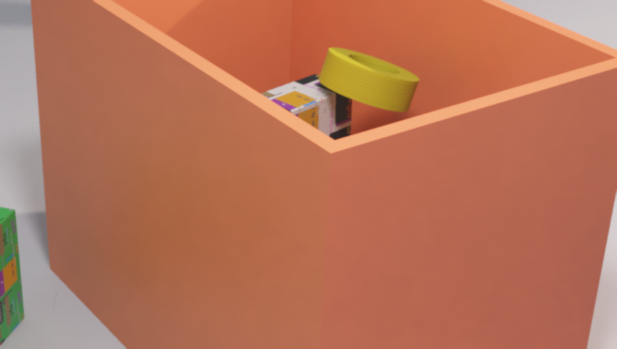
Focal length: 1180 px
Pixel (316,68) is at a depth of 0.825 metres.
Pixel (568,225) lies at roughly 0.625 metres from the camera.
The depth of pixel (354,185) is 0.512 metres.
